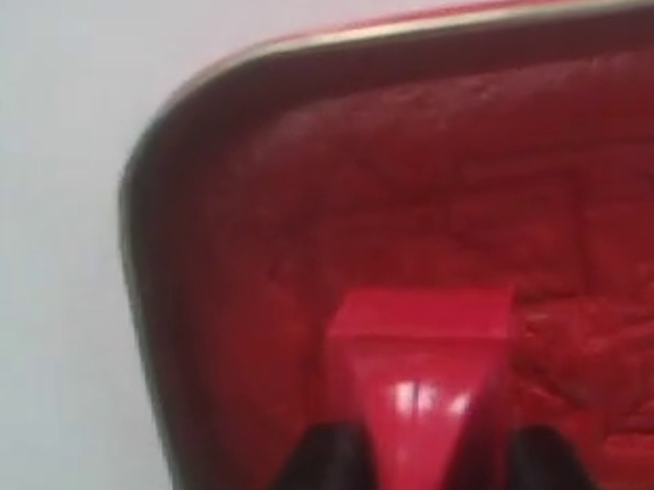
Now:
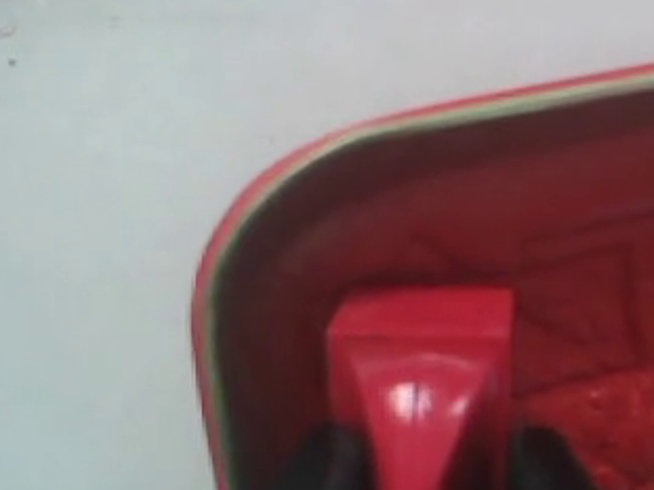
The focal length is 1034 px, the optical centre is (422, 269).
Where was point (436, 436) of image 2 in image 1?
moved
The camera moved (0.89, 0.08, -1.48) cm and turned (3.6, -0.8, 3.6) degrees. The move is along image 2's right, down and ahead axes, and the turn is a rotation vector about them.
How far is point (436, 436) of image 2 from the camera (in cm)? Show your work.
Same point in image 1: it moved, so can't triangulate
Depth by eye ~ 10.8 cm
